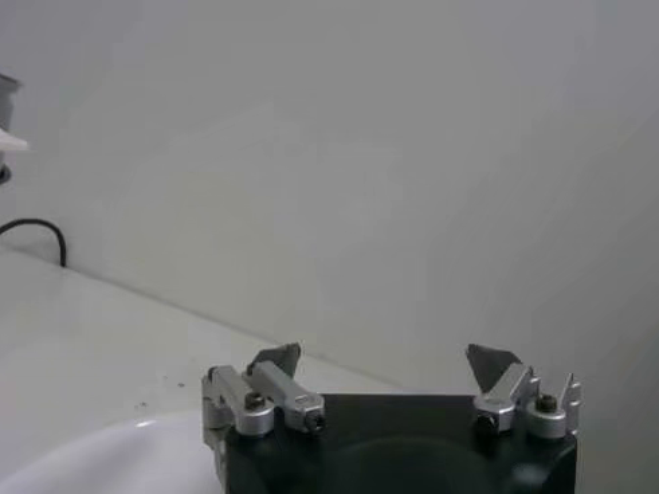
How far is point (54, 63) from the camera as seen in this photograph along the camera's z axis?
598 millimetres

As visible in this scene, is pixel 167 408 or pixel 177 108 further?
pixel 177 108

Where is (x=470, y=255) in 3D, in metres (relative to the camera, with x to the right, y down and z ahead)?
(0.177, 0.011, 0.541)

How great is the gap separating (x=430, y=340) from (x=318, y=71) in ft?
1.19

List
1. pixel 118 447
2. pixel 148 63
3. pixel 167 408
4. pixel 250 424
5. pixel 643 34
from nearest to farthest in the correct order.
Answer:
pixel 250 424 → pixel 118 447 → pixel 167 408 → pixel 643 34 → pixel 148 63

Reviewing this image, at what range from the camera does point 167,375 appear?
16.59 inches

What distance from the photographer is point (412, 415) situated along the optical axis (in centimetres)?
14.9

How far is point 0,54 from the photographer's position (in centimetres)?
60.4

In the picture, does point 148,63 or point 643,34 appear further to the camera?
point 148,63

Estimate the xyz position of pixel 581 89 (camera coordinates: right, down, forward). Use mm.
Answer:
(289, -181, 485)

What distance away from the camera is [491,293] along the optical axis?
1.785 ft

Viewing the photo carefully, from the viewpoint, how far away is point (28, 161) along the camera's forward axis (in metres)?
0.63

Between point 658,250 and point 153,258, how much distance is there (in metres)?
0.64

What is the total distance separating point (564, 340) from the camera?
1.766 feet

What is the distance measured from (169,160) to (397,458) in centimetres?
54.7

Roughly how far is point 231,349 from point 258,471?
41.5cm

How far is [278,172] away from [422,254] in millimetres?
209

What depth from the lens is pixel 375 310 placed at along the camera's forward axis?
574 millimetres

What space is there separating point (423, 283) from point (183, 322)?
30.4 centimetres

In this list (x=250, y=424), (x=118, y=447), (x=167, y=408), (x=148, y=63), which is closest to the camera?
(x=250, y=424)

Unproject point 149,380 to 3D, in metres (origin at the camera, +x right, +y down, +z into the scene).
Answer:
(-0.160, 0.120, 0.406)

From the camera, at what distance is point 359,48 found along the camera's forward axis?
0.53 m

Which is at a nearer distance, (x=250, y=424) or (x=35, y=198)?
(x=250, y=424)
